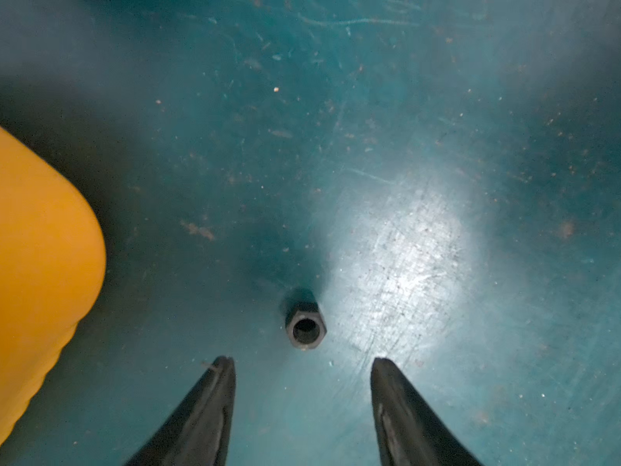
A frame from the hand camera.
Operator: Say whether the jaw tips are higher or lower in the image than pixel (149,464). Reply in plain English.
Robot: The jaw tips are higher in the image.
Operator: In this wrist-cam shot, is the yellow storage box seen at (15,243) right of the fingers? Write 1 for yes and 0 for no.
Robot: 0
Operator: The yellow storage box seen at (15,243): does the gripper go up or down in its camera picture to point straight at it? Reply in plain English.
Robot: Head up to aim at the yellow storage box seen at (15,243).
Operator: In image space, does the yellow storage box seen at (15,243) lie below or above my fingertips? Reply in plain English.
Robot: In the photo, the yellow storage box seen at (15,243) is above the fingertips.
